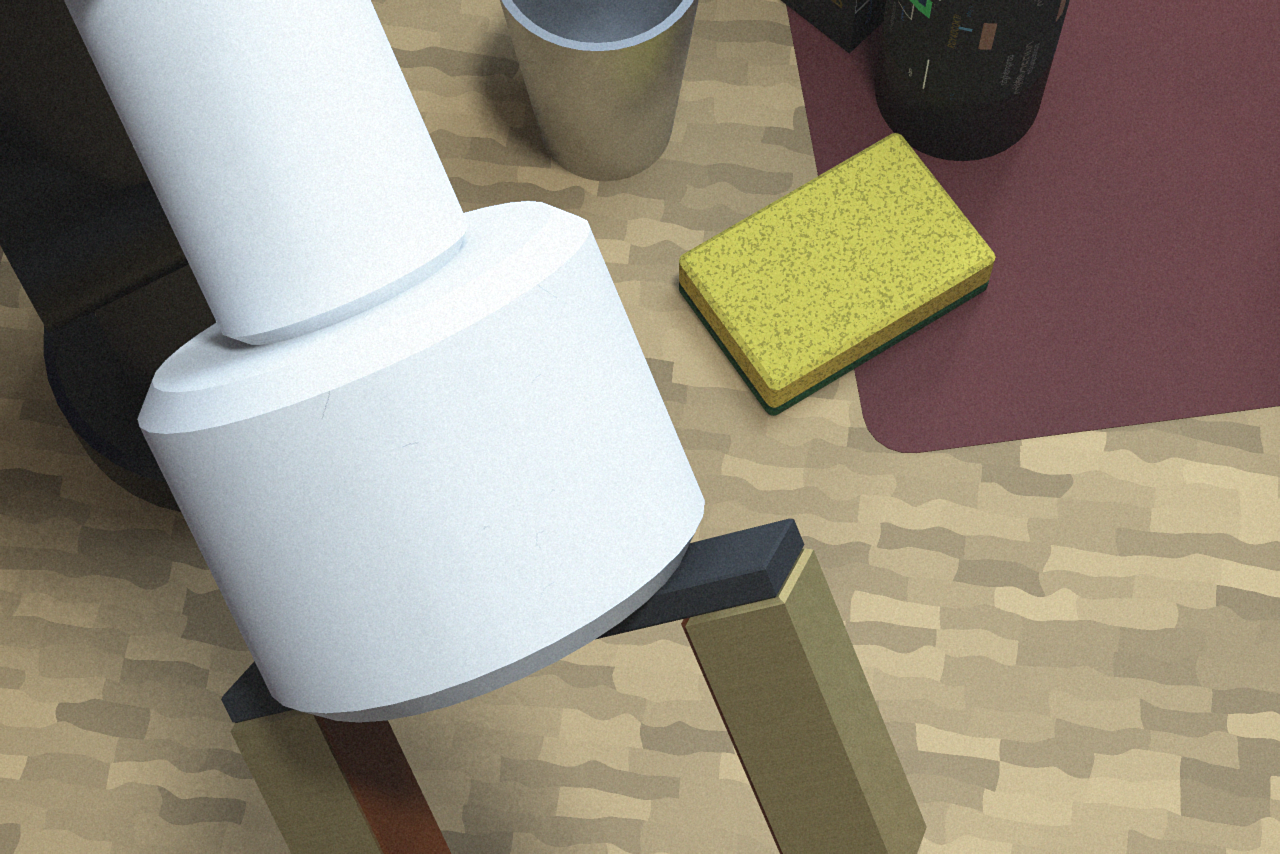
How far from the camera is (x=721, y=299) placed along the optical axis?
0.80 metres

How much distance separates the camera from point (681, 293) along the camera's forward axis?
821 millimetres

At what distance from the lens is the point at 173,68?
0.37 metres

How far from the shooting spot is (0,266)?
0.83m

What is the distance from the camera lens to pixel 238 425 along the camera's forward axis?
0.37m

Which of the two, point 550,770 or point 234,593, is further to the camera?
point 550,770

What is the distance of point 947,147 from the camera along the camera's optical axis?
0.83 m

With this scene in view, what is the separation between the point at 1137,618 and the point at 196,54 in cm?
48.3

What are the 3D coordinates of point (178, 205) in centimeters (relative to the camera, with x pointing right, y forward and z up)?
(-7.5, 38.3, 3.6)

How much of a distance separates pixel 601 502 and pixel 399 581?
0.04 m

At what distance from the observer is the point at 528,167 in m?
0.84

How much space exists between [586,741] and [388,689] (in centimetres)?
38.4

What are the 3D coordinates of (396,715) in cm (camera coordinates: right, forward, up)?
(-4.0, 38.9, -4.7)

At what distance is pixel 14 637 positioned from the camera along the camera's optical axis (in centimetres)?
77.7

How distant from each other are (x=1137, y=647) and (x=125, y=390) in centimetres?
34.0

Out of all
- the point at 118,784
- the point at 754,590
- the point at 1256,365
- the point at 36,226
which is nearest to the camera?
the point at 754,590

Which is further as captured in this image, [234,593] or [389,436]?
[234,593]
